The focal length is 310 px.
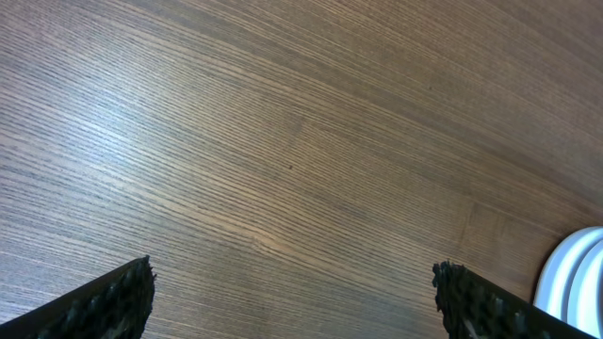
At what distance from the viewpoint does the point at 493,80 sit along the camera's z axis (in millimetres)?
276

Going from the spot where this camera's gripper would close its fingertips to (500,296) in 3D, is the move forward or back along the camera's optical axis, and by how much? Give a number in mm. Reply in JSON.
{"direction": "back", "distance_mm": 22}

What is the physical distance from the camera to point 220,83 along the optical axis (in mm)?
213

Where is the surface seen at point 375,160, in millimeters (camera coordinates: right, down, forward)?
(57, -8, 239)

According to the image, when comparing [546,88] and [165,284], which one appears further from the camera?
[546,88]

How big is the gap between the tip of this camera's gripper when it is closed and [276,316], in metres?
0.134

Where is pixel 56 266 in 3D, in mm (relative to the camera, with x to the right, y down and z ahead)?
(-146, 57, 180)

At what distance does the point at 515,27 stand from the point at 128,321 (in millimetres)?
369

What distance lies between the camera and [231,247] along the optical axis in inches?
8.11

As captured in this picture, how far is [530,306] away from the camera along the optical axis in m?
0.068

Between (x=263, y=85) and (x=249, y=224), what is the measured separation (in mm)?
100

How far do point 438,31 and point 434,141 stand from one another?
0.098 metres

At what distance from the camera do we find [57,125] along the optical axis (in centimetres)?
18.6

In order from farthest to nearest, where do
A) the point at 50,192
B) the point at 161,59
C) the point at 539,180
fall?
1. the point at 539,180
2. the point at 161,59
3. the point at 50,192

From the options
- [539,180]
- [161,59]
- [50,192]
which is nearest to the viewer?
[50,192]

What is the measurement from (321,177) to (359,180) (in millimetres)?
30

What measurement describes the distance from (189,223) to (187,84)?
3.70 inches

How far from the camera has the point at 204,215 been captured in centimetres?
20.4

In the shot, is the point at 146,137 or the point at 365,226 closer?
the point at 146,137

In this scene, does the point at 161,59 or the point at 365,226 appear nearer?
the point at 161,59

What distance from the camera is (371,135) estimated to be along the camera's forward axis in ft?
0.787

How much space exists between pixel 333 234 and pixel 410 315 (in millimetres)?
90

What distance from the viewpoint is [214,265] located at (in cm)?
20.3

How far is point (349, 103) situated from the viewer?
0.237 m

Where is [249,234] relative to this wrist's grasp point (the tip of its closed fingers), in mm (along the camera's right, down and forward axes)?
(-35, 10, 115)

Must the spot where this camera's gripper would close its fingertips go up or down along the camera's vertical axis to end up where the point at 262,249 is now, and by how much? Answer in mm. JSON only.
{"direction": "down", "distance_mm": 21}

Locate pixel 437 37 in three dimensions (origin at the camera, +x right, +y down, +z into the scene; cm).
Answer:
(11.8, -11.6, 26.4)
